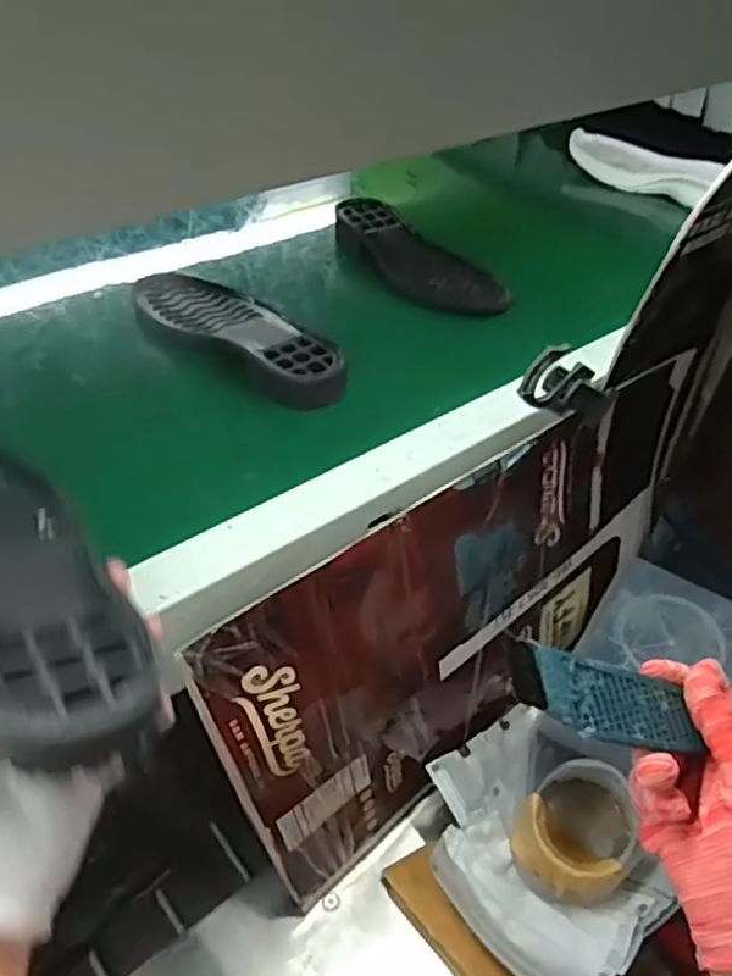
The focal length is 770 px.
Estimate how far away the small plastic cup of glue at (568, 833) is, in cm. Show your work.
Edge pixels: (578, 758), (578, 906)
Actual span ≈ 12.0 cm
Apparent span = 906 − 758 = 148 px
Depth = focal length × actual span ÷ apparent span = 770 × 12.0 ÷ 148 = 62.4 cm
